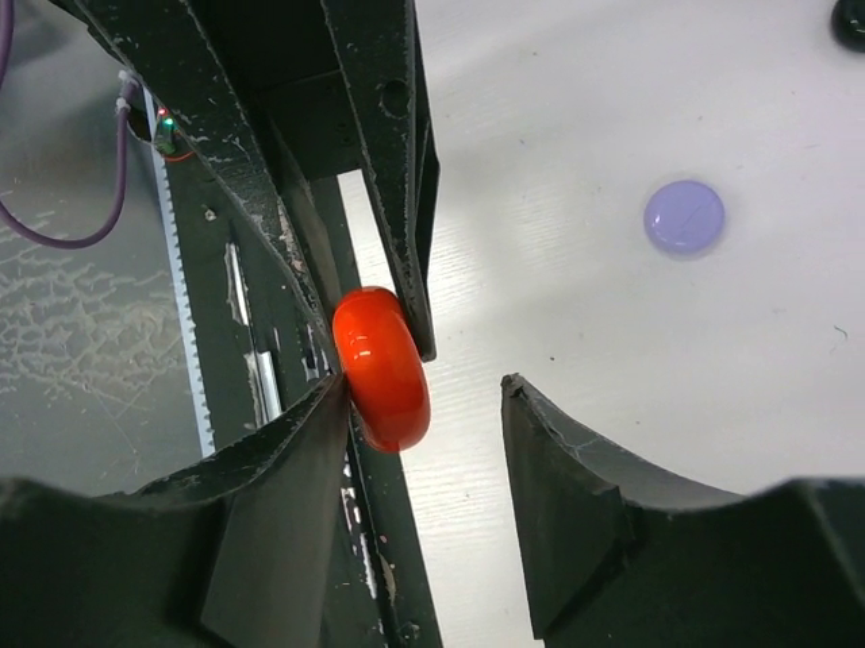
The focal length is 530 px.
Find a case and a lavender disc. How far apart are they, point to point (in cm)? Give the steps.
Case: at (381, 369), depth: about 14.5 cm
Lavender disc: at (685, 218), depth: about 34.2 cm
Gap across the image: about 19.7 cm
Depth gap = 34.2 - 14.5 = 19.7 cm
Straight-line distance = sqrt(gap across the image^2 + depth gap^2) = sqrt(19.7^2 + 19.7^2) = 27.9 cm
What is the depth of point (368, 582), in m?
0.395
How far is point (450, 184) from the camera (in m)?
0.404
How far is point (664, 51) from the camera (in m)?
0.369
